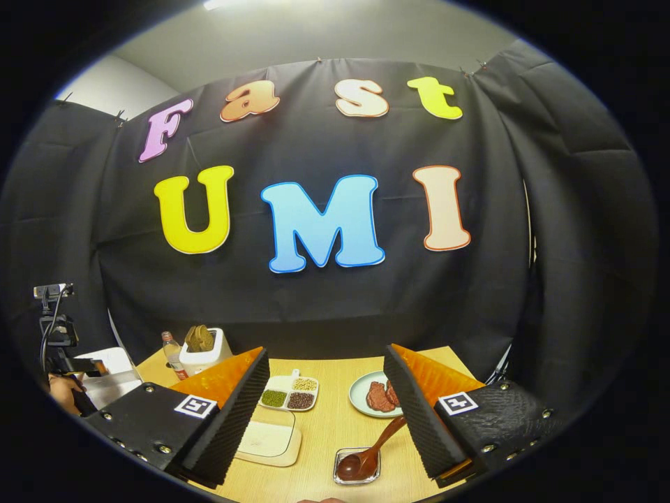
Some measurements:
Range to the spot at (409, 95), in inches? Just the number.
24.4
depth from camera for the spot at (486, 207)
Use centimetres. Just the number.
61.5
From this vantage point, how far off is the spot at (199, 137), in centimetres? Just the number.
60.0
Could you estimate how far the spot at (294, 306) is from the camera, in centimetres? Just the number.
64.4
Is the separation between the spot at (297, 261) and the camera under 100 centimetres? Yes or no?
yes
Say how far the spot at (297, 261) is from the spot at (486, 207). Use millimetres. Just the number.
652
